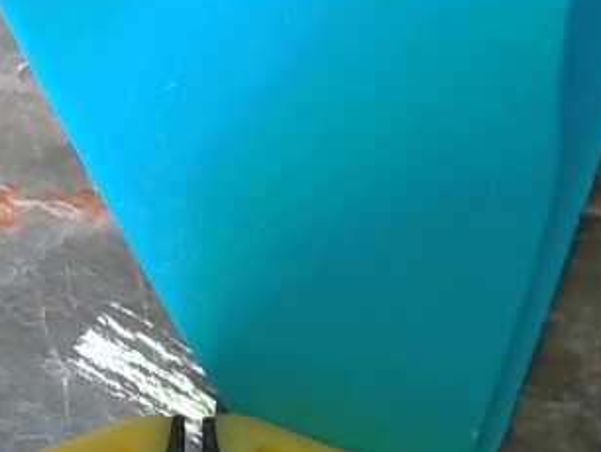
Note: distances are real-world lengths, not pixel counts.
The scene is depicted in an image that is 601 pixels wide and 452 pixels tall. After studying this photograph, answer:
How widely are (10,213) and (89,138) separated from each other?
0.023 m

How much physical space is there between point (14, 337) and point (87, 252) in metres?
0.026

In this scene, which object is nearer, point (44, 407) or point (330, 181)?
point (330, 181)

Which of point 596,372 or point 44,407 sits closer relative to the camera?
point 596,372

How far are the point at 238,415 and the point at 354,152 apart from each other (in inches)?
1.40

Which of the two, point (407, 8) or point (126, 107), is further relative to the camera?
point (126, 107)

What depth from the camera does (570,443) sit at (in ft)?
0.236

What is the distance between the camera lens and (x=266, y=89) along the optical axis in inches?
2.88

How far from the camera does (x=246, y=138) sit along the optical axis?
0.251 ft

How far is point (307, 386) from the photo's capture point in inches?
3.31

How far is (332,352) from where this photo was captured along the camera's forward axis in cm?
8.1

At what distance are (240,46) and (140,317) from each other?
4.0 cm

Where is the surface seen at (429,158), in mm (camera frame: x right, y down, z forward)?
(11, -6, 67)

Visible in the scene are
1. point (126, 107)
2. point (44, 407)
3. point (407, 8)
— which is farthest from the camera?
point (44, 407)

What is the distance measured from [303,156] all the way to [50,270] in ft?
0.154

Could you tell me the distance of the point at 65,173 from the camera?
94 millimetres

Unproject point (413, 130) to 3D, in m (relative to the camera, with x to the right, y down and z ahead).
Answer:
(0.009, -0.008, 0.067)

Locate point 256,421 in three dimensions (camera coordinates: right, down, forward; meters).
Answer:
(-0.005, 0.022, 0.088)

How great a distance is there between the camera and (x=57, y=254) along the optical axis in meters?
0.101

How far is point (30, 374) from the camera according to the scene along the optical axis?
0.115 meters

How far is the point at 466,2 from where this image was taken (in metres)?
0.061

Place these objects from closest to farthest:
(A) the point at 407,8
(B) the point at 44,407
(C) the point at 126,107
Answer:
(A) the point at 407,8 < (C) the point at 126,107 < (B) the point at 44,407
